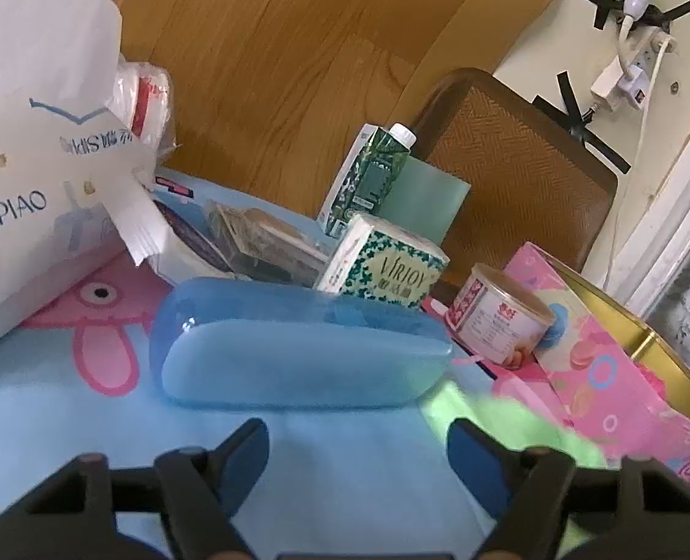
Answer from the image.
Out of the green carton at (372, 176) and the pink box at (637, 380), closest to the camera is the pink box.
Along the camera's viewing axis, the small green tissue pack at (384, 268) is 22 cm out.
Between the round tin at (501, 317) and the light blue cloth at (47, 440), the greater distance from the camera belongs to the round tin.
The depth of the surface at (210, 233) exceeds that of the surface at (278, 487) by 15 cm.
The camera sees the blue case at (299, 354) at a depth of 17 cm.
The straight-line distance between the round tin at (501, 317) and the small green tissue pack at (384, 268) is 16 cm.
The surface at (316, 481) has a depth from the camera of 17 cm.
